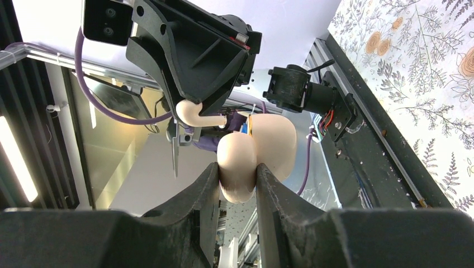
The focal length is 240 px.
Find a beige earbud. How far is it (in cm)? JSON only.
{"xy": [188, 109], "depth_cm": 14.5}
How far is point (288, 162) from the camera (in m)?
0.15
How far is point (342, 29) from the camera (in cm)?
57.9
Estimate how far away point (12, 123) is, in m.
2.25
